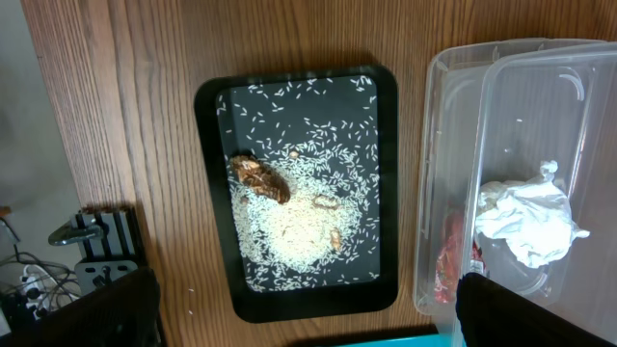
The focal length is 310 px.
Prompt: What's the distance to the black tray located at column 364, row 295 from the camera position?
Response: 0.394 m

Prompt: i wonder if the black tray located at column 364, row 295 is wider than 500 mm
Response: no

